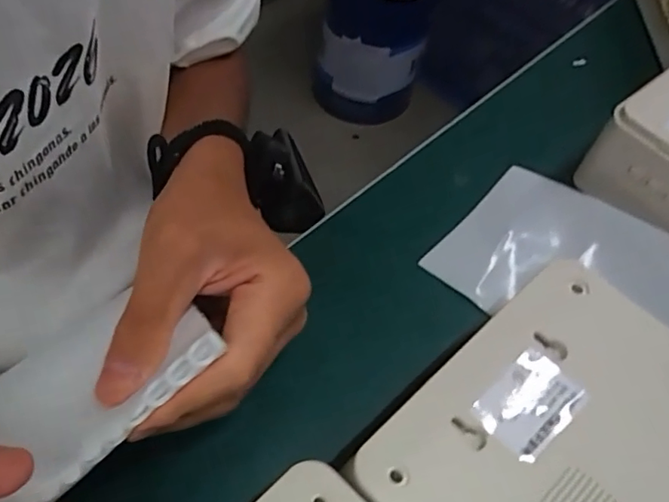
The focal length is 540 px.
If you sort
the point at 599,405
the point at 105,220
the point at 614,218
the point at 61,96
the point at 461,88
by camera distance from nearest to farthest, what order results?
the point at 599,405 → the point at 61,96 → the point at 614,218 → the point at 105,220 → the point at 461,88

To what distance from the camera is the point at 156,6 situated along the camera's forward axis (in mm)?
306

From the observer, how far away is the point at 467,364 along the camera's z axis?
0.722ft

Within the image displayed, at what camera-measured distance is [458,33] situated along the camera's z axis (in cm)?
127.8

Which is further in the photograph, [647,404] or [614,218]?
[614,218]

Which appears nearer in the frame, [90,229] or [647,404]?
[647,404]

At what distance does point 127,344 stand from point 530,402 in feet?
0.506

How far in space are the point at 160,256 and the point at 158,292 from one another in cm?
1.4

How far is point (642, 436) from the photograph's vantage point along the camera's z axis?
21.2 cm

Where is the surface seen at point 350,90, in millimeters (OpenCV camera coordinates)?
(20, -338, 1281)

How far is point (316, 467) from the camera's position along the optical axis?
18.5 centimetres

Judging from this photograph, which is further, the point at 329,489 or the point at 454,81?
the point at 454,81

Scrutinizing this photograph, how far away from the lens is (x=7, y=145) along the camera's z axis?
255 millimetres

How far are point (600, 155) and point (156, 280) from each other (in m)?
0.256

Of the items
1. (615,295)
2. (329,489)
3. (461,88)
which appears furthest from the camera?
(461,88)

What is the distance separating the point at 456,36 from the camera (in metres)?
1.282

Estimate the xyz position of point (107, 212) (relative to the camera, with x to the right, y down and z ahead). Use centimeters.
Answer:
(-16.1, -2.6, 37.0)

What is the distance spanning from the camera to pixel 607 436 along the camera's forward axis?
210 mm

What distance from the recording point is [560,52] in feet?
1.388

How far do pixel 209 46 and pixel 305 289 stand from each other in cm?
23.2

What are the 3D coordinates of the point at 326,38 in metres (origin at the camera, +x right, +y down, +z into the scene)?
(-0.031, -0.434, 1.247)

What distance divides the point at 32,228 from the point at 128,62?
0.368 ft

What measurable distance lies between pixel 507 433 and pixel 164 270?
142 mm
